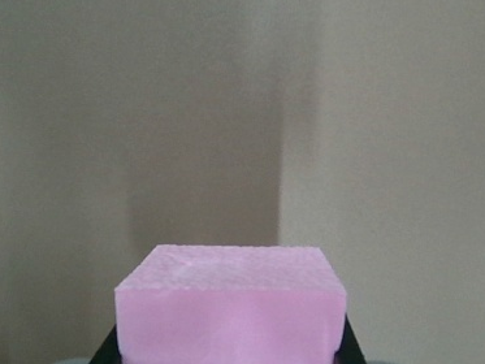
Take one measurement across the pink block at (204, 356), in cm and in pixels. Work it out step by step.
Physical size ≈ 5.4 cm
Opposite edges: (122, 356), (332, 356)
Size in pixels = 332 - 122 = 210 px
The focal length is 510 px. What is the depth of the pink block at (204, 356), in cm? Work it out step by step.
Distance from the camera = focal length · physical size / size in pixels = 510 · 5.4 / 210 = 13.1 cm
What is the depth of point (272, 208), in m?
0.245
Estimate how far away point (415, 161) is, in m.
0.250
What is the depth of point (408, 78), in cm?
24.4
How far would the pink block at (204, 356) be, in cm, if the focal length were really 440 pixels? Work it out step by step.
Distance from the camera = focal length · physical size / size in pixels = 440 · 5.4 / 210 = 11.3 cm
